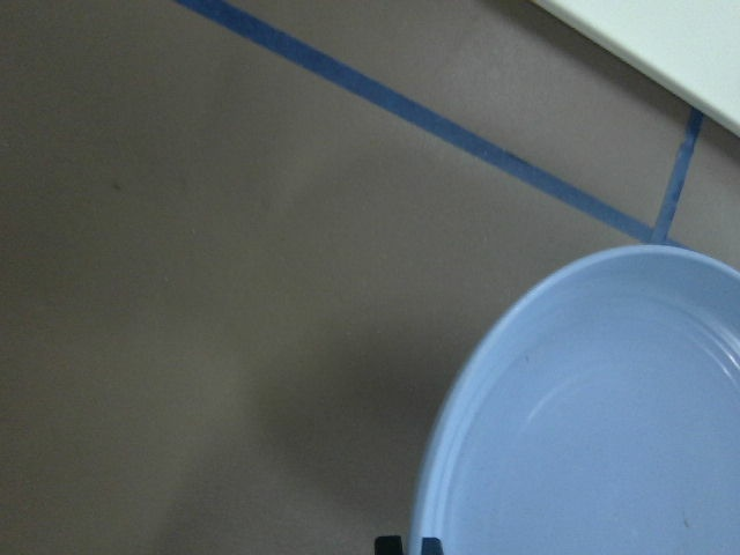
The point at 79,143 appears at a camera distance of 201 mm.
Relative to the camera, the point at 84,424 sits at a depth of 204 mm.
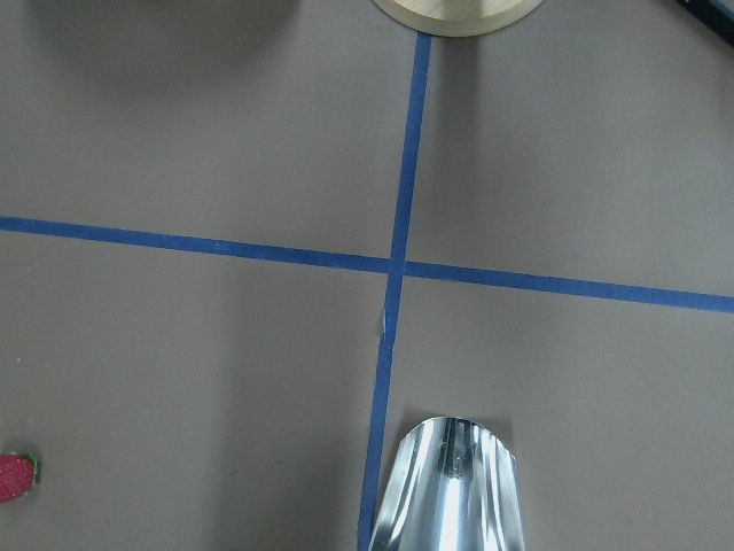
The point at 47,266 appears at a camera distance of 374 mm.
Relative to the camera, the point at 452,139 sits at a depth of 352 mm.
